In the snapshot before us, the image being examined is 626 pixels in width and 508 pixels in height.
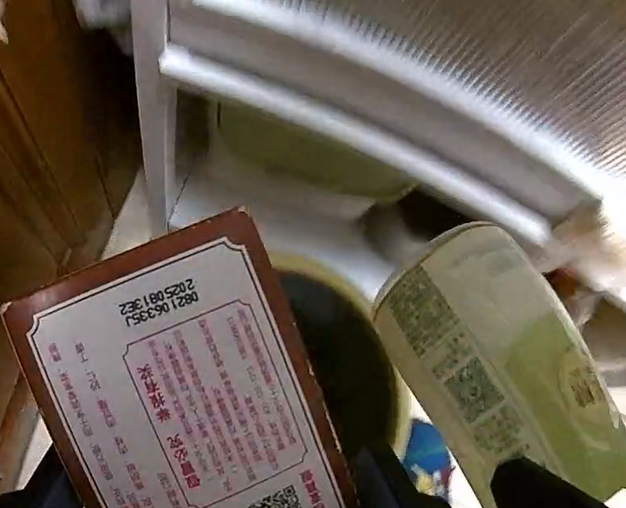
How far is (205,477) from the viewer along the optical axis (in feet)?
0.266

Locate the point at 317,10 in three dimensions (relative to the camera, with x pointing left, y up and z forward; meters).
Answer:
(-0.005, 0.103, 0.194)

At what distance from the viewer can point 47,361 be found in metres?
0.079

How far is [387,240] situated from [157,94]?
1.081ft

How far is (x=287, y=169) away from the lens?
1.391ft

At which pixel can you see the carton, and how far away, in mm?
(205, 449), 82 mm

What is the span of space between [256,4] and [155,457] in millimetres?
184

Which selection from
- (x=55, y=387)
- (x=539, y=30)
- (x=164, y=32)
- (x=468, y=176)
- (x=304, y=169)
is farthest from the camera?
(x=304, y=169)

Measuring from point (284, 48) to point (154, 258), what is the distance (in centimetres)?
15.8

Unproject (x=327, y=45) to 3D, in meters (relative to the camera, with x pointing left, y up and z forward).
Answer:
(-0.009, 0.091, 0.206)

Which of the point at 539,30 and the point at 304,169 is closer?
the point at 539,30

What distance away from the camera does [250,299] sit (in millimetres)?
88

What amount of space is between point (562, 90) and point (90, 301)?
0.660ft

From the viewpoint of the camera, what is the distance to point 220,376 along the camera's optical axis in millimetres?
84

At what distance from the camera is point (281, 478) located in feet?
0.277

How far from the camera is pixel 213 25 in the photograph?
0.205 metres

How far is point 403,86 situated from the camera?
0.711 feet

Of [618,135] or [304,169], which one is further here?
[304,169]
